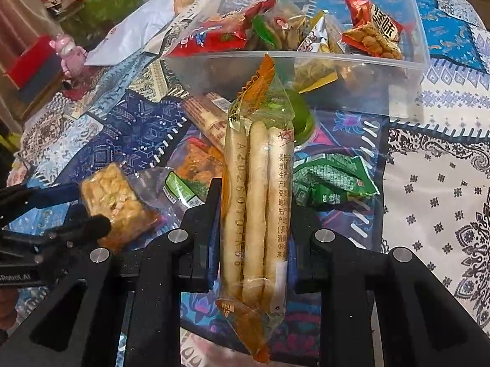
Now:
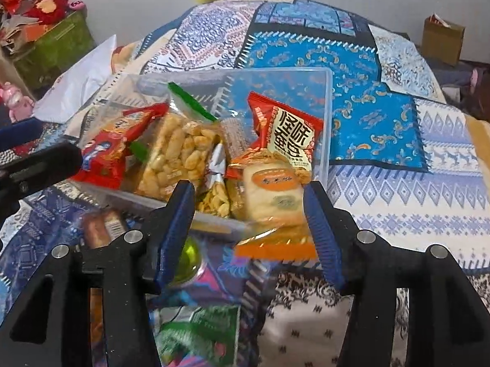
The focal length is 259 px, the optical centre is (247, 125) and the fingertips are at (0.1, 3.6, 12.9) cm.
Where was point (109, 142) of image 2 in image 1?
[220, 25]
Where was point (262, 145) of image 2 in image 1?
[364, 23]
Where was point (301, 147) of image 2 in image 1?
[389, 37]
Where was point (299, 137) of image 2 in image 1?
[387, 29]
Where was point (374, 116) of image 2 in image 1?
[439, 29]
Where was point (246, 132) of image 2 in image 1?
[340, 24]
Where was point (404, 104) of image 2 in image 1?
[461, 26]
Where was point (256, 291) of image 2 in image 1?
[372, 144]
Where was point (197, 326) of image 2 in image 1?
[332, 162]
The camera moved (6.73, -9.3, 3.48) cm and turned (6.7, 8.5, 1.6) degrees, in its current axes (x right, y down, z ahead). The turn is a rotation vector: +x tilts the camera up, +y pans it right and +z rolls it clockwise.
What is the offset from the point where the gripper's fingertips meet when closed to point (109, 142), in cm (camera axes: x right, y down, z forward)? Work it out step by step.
In image 1: (220, 25)
Lens distortion: too large to triangulate
Estimated depth ≈ 23.0 cm
Right of the camera ≈ -13.7 cm
Down from the camera ≈ 1.7 cm
From the fingertips = (right, down, depth) - fingertips = (-13.7, 1.7, 23.0) - (0.1, 3.6, 12.9) = (-13.8, -1.9, 10.1) cm
Would the fingertips close on that exact spot? no
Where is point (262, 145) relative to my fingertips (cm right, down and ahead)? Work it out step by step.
In image 1: (364, 23)
Lens distortion: too large to triangulate
Estimated depth ≈ 20.4 cm
Right of the camera = (x - centre x) · depth / focal length = (262 - 247) · 20.4 / 259 = 1.2 cm
Down from the camera = (y - centre y) · depth / focal length = (145 - 125) · 20.4 / 259 = 1.6 cm
From the fingertips = (right, down, depth) - fingertips = (1.2, 1.6, 20.4) - (0.1, 3.6, 12.9) = (1.1, -2.0, 7.5) cm
Would the fingertips close on that exact spot? no
